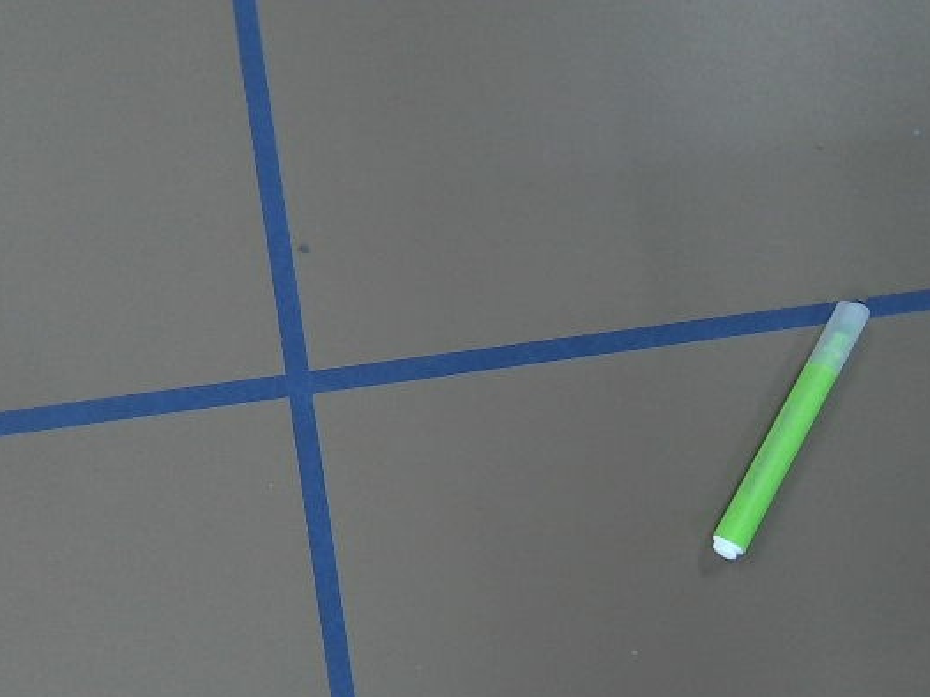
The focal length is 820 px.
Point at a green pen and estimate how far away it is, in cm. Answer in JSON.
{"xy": [787, 434], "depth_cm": 38.1}
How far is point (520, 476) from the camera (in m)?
0.375
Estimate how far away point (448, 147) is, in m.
0.378
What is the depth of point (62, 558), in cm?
34.8
